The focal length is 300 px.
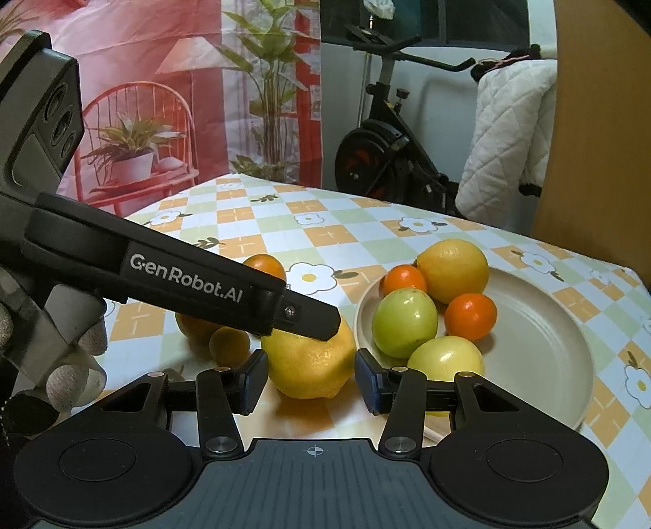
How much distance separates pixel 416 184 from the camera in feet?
3.694

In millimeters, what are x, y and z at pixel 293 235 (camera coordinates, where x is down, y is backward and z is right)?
(-62, -374, -25)

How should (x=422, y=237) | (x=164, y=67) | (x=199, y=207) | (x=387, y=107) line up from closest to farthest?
(x=422, y=237), (x=199, y=207), (x=164, y=67), (x=387, y=107)

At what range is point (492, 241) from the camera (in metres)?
0.371

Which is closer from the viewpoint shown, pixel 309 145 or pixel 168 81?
pixel 168 81

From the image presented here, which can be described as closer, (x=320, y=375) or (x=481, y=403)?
(x=481, y=403)

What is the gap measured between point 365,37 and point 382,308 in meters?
1.250

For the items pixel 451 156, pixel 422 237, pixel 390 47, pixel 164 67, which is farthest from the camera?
pixel 451 156

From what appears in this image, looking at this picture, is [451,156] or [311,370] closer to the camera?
[311,370]

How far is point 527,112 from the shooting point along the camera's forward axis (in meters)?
0.498

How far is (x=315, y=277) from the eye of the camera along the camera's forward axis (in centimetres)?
29.7

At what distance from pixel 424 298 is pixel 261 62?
1027 mm

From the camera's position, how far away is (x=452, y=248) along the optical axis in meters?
0.228

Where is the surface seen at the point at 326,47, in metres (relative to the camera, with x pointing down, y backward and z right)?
(-1.194, -1.182, 0.063)

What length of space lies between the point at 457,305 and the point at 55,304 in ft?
0.753

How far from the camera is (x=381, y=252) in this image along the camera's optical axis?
1.107ft

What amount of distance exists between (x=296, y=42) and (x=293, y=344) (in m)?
1.137

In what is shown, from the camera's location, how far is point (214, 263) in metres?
0.080

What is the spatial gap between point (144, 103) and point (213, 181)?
45.9 centimetres

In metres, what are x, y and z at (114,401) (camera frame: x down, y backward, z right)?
(0.032, -0.067, -0.055)

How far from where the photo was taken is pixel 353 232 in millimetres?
382

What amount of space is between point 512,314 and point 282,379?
0.213 m

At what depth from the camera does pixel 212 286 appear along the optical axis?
3.20 inches
